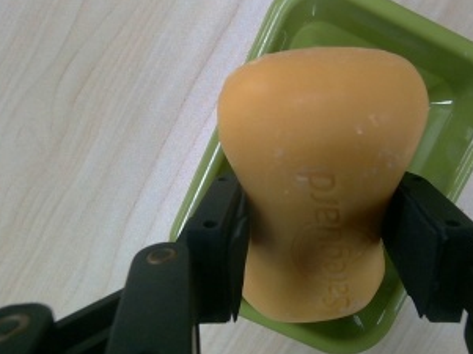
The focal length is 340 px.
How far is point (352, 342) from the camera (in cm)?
13.4
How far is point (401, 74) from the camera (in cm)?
7.6
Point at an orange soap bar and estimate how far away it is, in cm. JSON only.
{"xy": [322, 107], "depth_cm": 7.1}
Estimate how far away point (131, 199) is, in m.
0.162
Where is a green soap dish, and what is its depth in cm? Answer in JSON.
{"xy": [319, 14], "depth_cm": 13.8}
